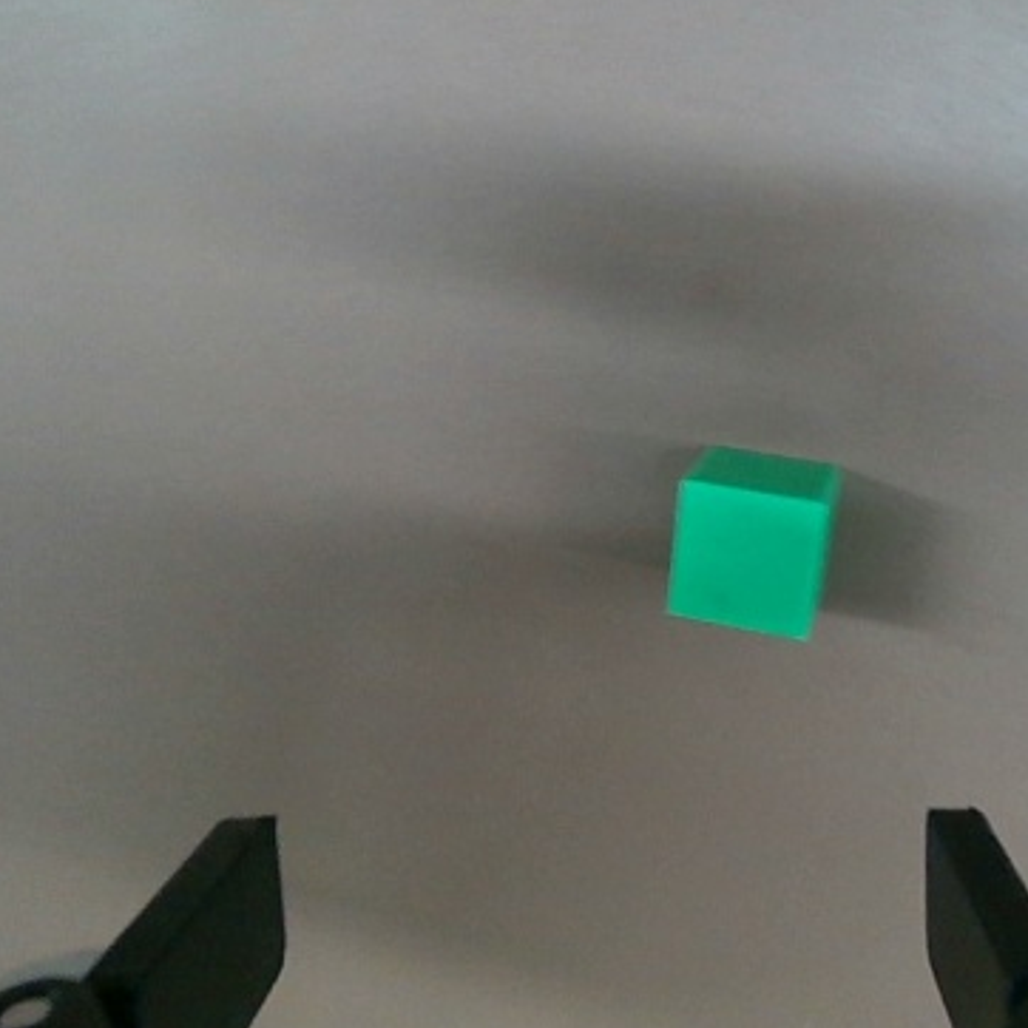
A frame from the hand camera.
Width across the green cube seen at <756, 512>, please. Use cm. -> 4 centimeters.
